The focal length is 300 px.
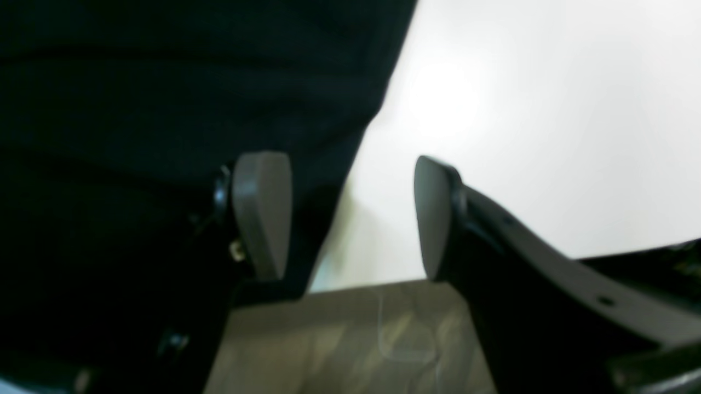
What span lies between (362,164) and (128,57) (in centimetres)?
10.8

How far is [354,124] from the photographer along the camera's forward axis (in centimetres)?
14.0

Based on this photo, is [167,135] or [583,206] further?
[583,206]

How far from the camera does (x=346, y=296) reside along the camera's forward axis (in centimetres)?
15.0

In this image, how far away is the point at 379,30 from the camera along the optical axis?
138mm

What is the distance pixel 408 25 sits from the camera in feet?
0.46

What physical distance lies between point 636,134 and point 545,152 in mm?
61

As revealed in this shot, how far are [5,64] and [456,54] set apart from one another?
0.19m

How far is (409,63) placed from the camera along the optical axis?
0.14m

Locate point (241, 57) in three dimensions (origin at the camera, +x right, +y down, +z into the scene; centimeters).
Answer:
(-4.8, -6.1, 13.1)

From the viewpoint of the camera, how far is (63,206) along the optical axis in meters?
0.11

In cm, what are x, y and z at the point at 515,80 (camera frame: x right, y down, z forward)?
(8.3, -5.9, 15.1)

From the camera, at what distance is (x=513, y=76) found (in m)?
0.15

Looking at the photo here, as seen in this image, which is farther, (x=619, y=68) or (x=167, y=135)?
(x=619, y=68)

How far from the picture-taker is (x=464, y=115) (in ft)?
0.49

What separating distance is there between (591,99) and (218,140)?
0.624 ft

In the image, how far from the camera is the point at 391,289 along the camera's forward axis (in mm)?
153

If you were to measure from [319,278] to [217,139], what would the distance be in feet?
0.26

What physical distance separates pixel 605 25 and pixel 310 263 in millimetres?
198

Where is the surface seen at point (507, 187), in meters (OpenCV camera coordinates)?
(0.082, -0.005, 0.158)

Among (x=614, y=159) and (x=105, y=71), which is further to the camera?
(x=614, y=159)
